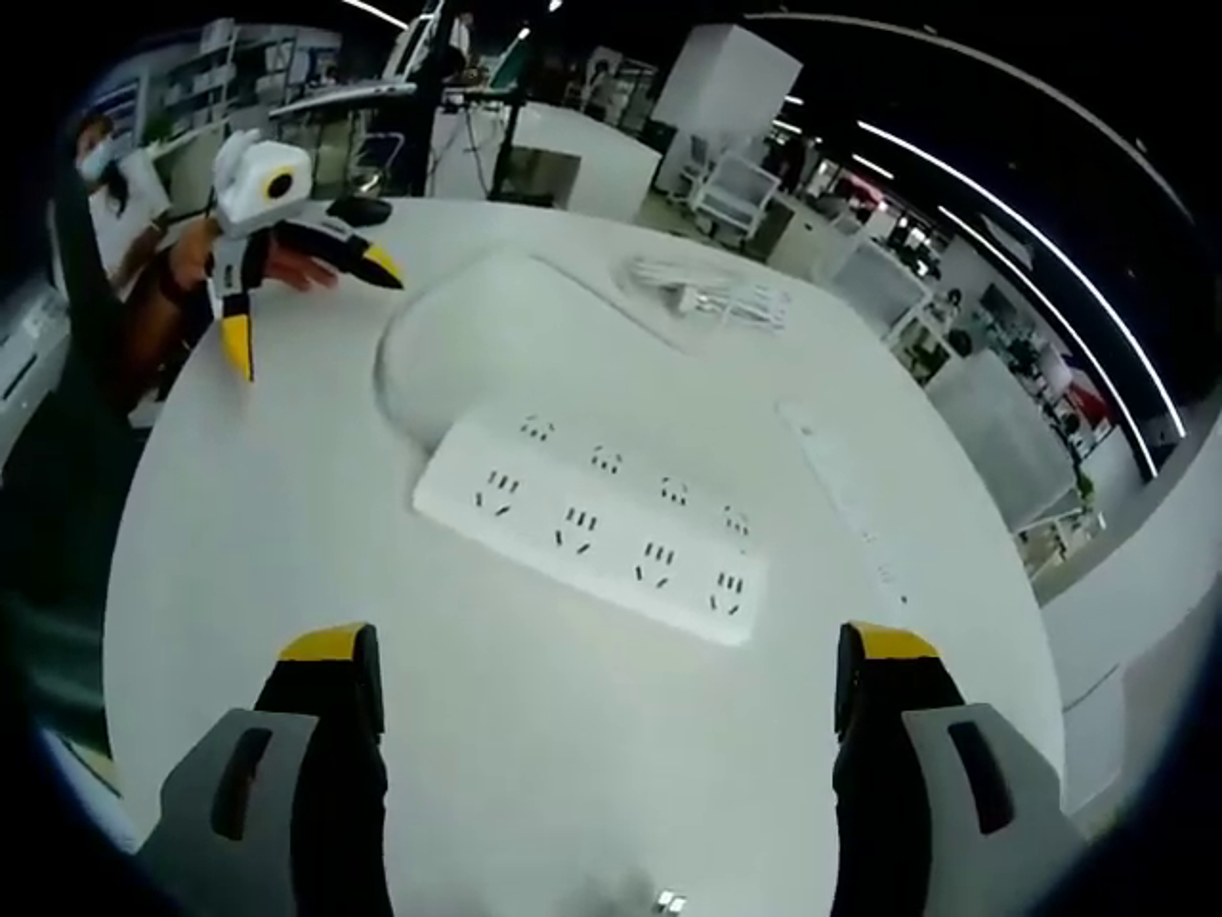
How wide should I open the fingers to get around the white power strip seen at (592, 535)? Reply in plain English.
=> About 72 millimetres, judging by the image.
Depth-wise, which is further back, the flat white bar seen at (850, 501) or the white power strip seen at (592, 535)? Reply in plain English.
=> That would be the flat white bar.
